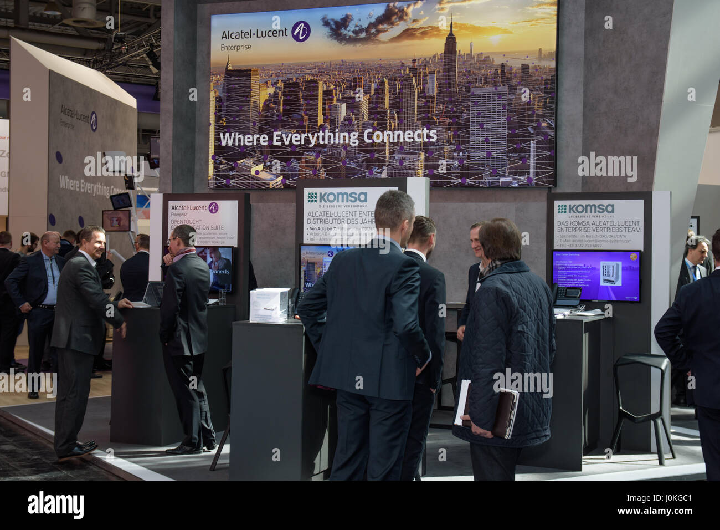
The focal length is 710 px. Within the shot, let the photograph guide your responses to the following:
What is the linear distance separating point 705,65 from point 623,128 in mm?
851

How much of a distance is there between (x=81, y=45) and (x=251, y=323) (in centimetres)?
1301

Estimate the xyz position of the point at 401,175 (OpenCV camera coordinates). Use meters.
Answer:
(0.41, -0.90, 7.10)

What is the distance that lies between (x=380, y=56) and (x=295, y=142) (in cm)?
124

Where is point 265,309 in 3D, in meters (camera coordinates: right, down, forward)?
(-0.54, 0.25, 4.03)

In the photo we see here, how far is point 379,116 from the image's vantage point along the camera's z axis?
7.20m

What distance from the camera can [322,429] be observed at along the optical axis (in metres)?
4.09

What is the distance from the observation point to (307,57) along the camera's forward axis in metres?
7.42

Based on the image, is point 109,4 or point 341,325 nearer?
point 341,325

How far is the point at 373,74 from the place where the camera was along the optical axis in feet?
23.7

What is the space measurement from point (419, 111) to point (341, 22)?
1.28m

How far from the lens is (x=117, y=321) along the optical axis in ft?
16.1

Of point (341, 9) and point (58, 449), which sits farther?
point (341, 9)

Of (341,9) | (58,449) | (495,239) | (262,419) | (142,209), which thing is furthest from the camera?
(142,209)

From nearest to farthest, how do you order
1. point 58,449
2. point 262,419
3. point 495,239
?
point 495,239 < point 262,419 < point 58,449

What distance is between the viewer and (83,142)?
10922mm

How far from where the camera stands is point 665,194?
529cm

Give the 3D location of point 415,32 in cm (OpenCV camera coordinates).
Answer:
(56, -233, 710)

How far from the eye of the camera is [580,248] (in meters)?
5.52

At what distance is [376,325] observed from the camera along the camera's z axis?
311 centimetres

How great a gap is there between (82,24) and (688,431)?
34.6 feet

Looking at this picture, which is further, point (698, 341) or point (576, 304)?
point (576, 304)

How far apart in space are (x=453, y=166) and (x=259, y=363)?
12.2 feet
